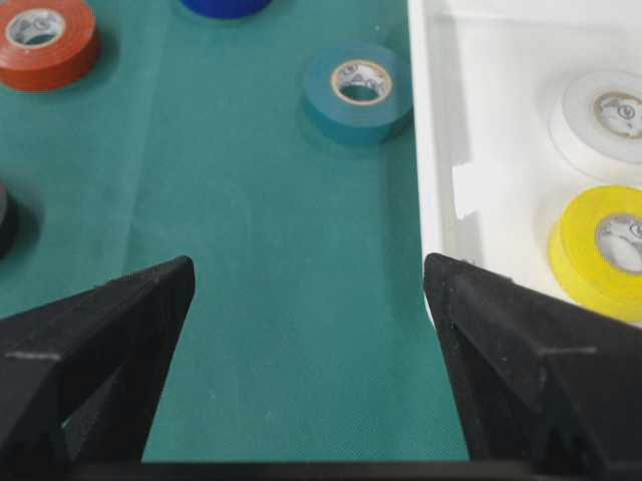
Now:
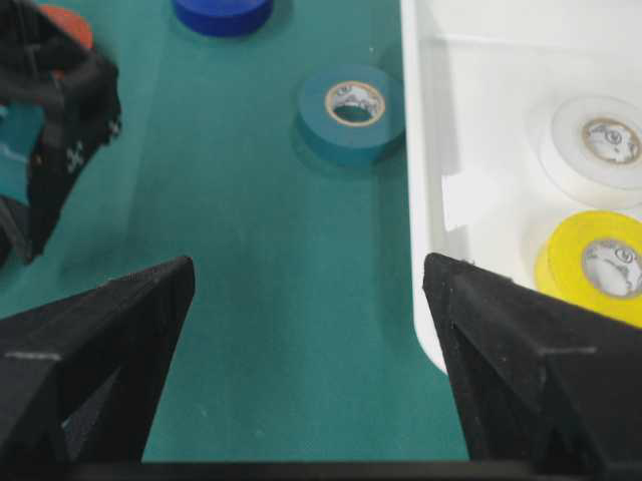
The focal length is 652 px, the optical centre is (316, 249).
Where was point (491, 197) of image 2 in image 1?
[501, 175]
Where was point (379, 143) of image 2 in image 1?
[387, 122]
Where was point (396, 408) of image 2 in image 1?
[407, 389]
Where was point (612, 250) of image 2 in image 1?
[627, 225]
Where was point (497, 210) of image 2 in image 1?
[508, 188]
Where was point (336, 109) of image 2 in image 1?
[342, 89]
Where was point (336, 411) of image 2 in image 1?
[346, 393]
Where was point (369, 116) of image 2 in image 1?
[376, 95]
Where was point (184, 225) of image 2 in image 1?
[189, 209]
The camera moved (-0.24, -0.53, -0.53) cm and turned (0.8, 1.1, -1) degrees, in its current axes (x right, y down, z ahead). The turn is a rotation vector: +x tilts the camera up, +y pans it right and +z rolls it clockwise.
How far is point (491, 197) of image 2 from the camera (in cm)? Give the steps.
Match in image 1: (501, 175)
Lens distortion: small
Corrected for the turn = (501, 175) rotated by (-0.8, -1.1, 1) degrees = (488, 188)
Disparity in y = 188 − 197 = -9 px, too small to triangulate
Depth ≈ 38.7 cm
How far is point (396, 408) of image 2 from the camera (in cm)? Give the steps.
Match in image 1: (407, 389)
Lens distortion: small
Corrected for the turn = (407, 389) rotated by (-0.8, -1.1, 1) degrees = (392, 400)
Disparity in y = 400 − 408 = -8 px, too small to triangulate
Depth ≈ 32.1 cm
